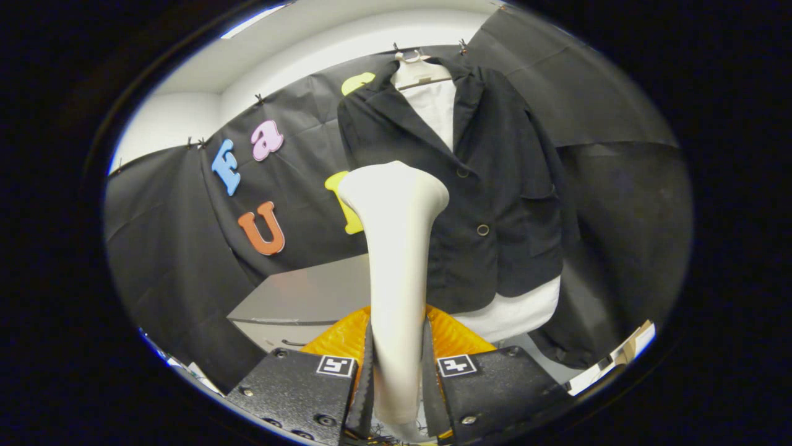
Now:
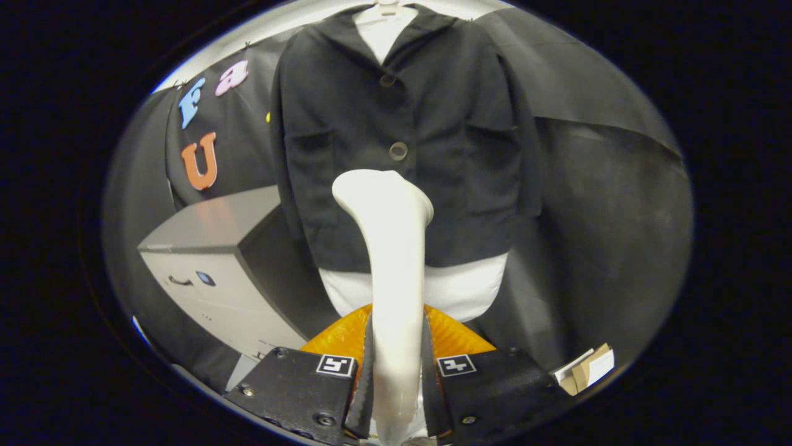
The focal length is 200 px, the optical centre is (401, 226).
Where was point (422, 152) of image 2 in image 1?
[497, 226]
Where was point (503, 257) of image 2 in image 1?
[558, 278]
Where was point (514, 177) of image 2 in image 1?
[556, 224]
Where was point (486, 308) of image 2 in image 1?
[548, 317]
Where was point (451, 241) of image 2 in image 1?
[522, 278]
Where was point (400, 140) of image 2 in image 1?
[483, 222]
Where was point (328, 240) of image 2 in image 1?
[439, 295]
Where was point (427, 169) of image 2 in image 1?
[501, 235]
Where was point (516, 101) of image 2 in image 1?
[547, 160]
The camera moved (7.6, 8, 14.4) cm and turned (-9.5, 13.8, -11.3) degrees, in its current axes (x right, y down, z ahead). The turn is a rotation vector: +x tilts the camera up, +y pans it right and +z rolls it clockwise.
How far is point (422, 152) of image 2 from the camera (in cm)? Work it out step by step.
In image 1: (497, 226)
Lens distortion: too large to triangulate
Depth ≈ 25.1 cm
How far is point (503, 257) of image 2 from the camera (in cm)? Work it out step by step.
In image 1: (558, 278)
Lens distortion: too large to triangulate
Depth ≈ 32.5 cm
